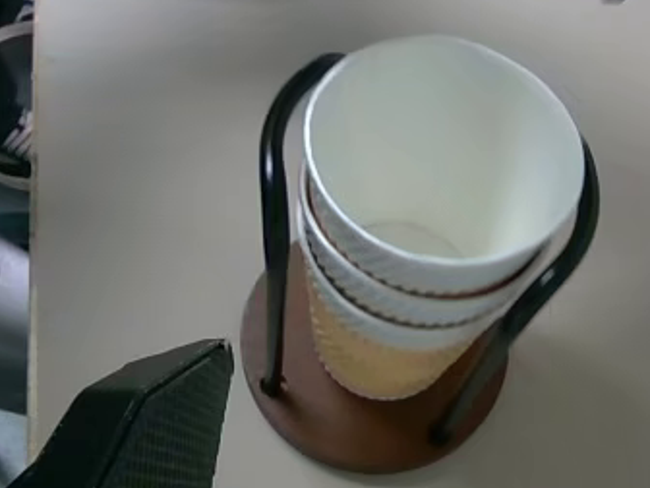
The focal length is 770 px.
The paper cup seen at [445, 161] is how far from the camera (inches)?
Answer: about 8.8 in
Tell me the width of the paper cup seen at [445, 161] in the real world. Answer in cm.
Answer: about 6.8 cm
